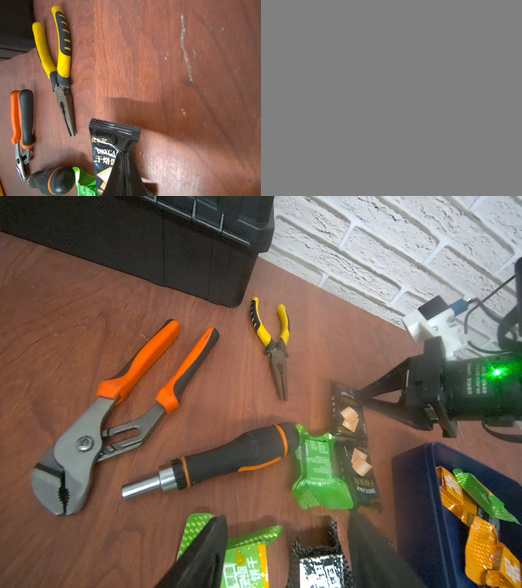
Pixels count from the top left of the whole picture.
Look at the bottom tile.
The horizontal and vertical correction to target the green packet seen at (246, 562) is 1.3 in to the left and 3.6 in down.
Along the gripper's own axes, the black-and-white packet seen at (320, 565) is offset from the fingertips by 1.0 in to the right, 4.5 in down and 1.7 in forward.
The distance from the fingertips to the screwdriver seen at (231, 458) is 4.3 in.
The fingertips would draw level with the green packet seen at (246, 562) after a forward move of 1.3 in.
